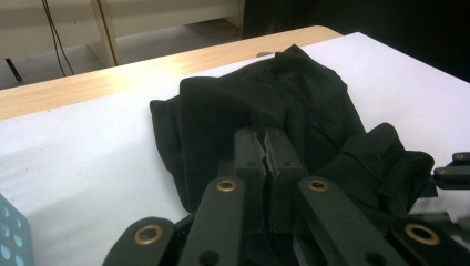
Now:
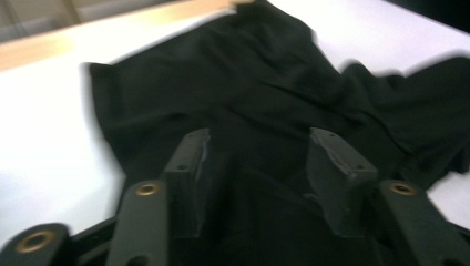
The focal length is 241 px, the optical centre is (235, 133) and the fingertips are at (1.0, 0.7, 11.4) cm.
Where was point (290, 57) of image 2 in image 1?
[329, 107]
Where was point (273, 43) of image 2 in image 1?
[309, 93]
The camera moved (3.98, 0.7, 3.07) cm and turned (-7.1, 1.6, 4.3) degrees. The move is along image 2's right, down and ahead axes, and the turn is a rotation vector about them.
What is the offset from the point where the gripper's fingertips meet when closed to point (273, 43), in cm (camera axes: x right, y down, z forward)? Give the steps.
Same point in image 1: (309, 93)
Lens distortion: small
Corrected for the turn = (309, 93) rotated by (7.1, -1.6, -4.3) degrees = (299, 57)
Disparity in x = 299 - 273 = 26 px
Pixels from centre = 299 - 235 = 64 px
Depth = (focal length * move right - pixels from centre * move ahead) / disparity = (241 * 3.98 - 64 * 3.07) / 26 = (959.18 - 196.48) / 26 = 762.7 / 26 = 29.3 cm
Right of the camera = (x - centre x) * depth / focal length = (273 - 235) * 29.3 / 241 = 4.6 cm
Down from the camera = (y - centre y) * depth / focal length = (43 - 133) * 29.3 / 241 = -10.9 cm
From the fingertips = (right, down, depth) - fingertips = (4.6, -10.9, 29.3) - (1.0, 0.7, 11.4) = (3.6, -11.6, 17.9) cm
Between the fingers? no
